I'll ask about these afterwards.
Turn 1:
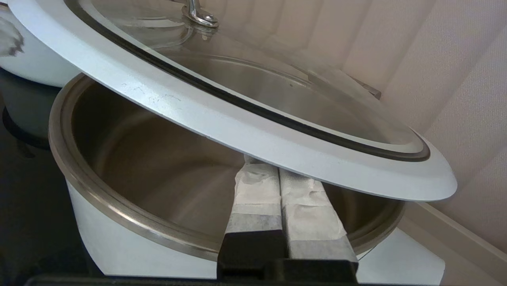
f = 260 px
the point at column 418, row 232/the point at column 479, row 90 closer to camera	the point at column 479, row 90
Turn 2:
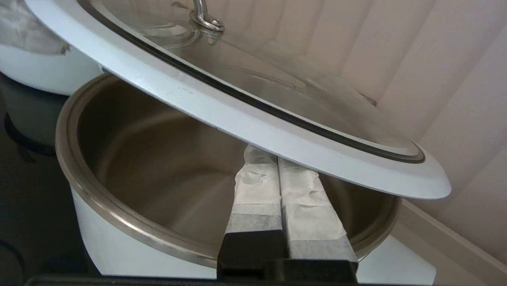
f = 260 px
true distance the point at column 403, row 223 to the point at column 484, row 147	14 cm
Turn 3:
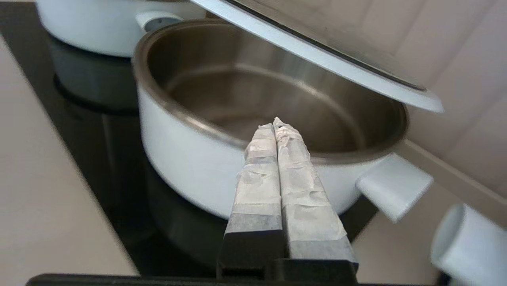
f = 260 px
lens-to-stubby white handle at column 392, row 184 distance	23 cm
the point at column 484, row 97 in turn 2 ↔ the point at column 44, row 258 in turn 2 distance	47 cm
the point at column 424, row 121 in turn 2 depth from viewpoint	34 cm
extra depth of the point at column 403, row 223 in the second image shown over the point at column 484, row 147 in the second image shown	7 cm
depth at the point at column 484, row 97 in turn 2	30 cm
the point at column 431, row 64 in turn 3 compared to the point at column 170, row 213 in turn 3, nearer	the point at column 170, row 213 in turn 3
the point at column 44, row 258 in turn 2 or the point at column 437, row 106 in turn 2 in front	the point at column 44, row 258 in turn 2
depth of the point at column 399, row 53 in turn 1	35 cm
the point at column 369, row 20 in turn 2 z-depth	37 cm
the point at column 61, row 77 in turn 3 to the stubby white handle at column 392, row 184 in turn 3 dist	46 cm
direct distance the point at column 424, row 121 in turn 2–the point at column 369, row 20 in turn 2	17 cm
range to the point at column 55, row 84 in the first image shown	38 cm
